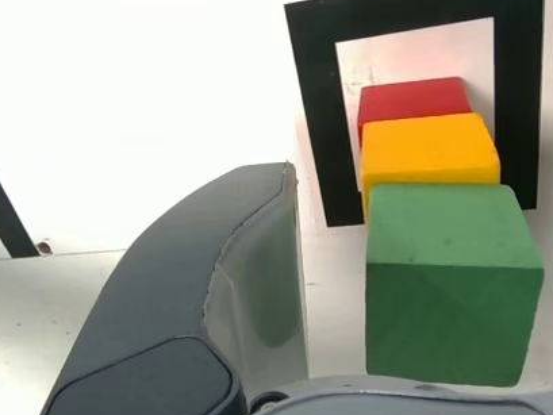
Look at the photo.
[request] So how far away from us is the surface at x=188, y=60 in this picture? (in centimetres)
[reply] 23.1 centimetres
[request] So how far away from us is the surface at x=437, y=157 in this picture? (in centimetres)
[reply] 15.7 centimetres
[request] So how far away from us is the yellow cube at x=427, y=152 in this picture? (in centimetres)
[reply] 16.1 centimetres
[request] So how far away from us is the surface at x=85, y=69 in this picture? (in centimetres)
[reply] 24.2 centimetres
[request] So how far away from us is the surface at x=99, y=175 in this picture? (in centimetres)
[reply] 27.1 centimetres
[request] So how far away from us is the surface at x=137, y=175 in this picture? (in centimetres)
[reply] 26.7 centimetres
